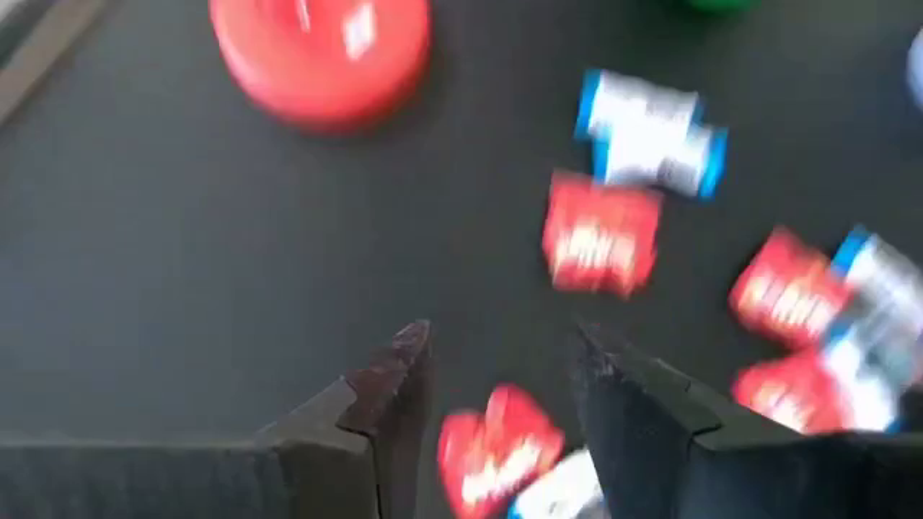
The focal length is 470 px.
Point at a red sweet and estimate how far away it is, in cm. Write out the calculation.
Location: (498, 450)
Edge pixels: (444, 488), (540, 407)
Size in pixels = √((540 - 444)² + (488 - 407)²) = 126 px
Actual size ≈ 8.3 cm
Distance from the camera = focal length × actual size / size in pixels = 470 × 8.3 / 126 = 31.0 cm
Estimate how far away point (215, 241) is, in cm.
31.7
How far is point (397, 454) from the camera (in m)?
0.067
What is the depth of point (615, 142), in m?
0.344
